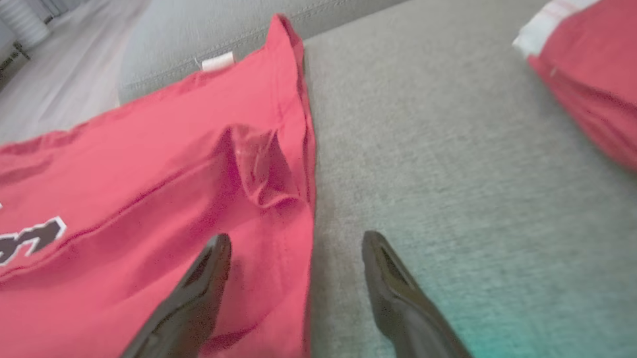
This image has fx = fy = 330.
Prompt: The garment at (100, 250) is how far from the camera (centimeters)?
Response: 12.3 centimeters

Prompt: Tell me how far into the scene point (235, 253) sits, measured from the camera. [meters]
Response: 0.110 meters

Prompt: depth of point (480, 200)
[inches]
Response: 4.4 inches

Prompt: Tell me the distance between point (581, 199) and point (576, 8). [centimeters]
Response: 6.4 centimeters

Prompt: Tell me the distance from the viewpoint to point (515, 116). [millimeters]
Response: 133 millimeters

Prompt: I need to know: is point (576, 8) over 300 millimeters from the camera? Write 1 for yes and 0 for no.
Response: 0

